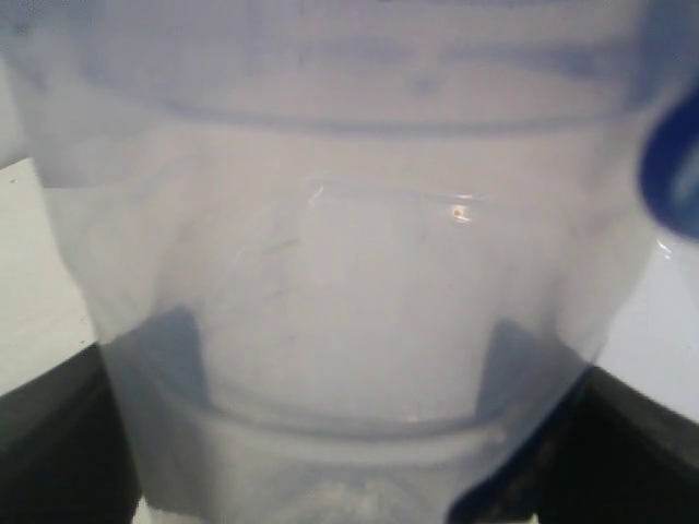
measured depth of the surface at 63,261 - 30 centimetres
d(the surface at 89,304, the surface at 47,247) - 7 centimetres
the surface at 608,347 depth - 24 centimetres
